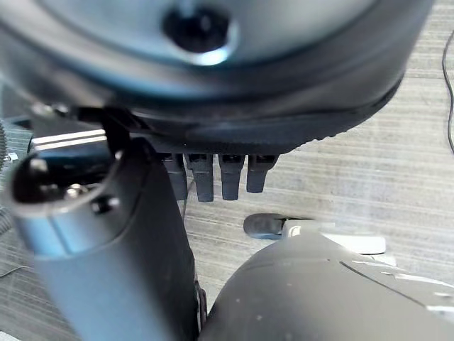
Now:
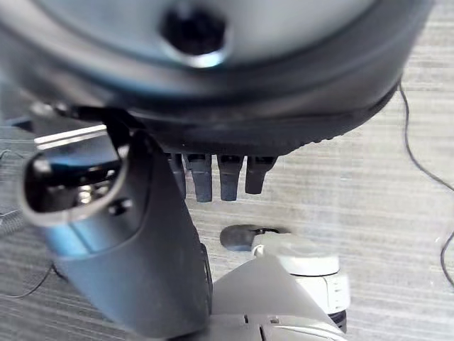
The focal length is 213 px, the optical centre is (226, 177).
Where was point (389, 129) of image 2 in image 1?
[429, 120]
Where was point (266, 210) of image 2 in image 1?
[292, 200]
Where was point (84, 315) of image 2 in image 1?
hidden
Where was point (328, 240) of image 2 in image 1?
[357, 233]
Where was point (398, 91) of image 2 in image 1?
[442, 80]
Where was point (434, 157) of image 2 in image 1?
out of view
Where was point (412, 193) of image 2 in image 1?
[451, 188]
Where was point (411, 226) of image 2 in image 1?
[448, 222]
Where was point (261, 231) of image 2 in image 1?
[287, 220]
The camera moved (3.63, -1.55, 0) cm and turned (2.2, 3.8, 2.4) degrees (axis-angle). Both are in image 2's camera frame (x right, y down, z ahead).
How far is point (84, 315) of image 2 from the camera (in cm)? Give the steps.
Same point in image 1: hidden, so can't triangulate
Estimated depth ≈ 80.2 cm
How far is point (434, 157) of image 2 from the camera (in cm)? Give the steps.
Same point in image 1: out of view, so can't triangulate
Estimated depth ≈ 53.6 cm
